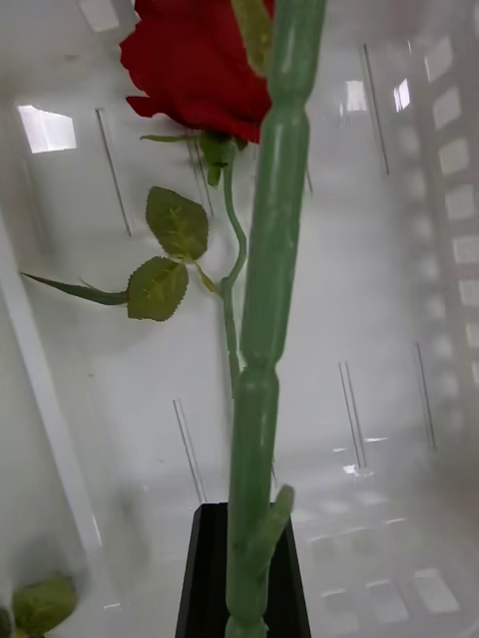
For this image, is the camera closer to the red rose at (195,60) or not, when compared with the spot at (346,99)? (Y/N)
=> Y
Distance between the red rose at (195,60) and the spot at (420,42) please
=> Roughly 12.8 centimetres in a straight line.
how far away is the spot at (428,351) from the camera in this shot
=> It's about 24.6 centimetres away.
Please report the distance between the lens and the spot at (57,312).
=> Its depth is about 24.1 centimetres.
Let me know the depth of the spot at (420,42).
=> About 21.0 centimetres.
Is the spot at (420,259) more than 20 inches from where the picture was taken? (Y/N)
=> N
